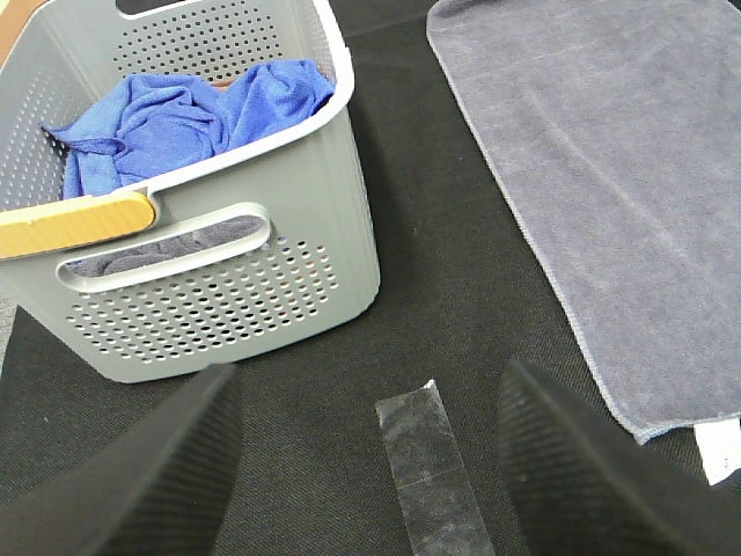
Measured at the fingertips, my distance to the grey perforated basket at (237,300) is 26.2cm.
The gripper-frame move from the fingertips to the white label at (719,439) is 20.7cm right, 14.8cm down and 17.0cm forward.
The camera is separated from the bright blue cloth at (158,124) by 50.0cm.
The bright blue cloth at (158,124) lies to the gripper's left.
